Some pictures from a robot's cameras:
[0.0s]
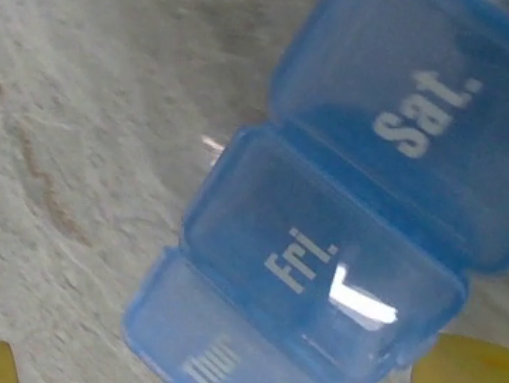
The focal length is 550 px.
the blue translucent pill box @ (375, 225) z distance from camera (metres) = 0.085
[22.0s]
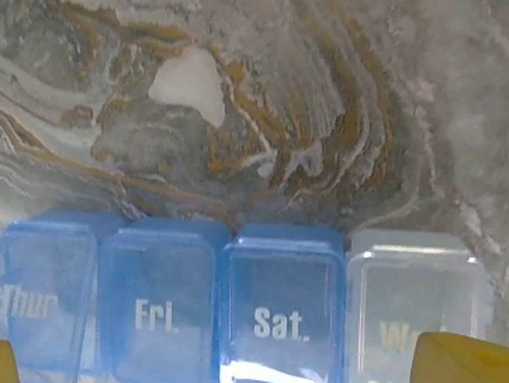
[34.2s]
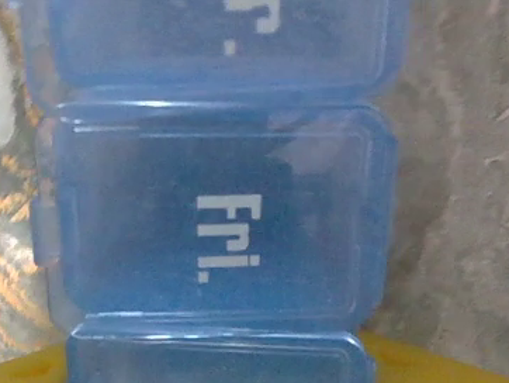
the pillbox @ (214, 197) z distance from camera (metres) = 0.067
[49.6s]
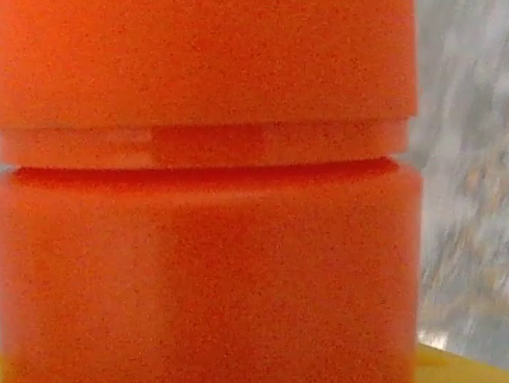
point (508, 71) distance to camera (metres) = 0.120
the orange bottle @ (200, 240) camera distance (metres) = 0.044
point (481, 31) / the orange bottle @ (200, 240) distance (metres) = 0.098
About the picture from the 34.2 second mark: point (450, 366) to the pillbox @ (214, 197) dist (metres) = 0.042
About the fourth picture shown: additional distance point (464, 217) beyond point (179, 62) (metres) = 0.088
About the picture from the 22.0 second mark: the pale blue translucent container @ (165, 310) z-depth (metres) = 0.129
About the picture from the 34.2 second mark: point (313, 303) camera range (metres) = 0.072
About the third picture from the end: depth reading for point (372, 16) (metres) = 0.132
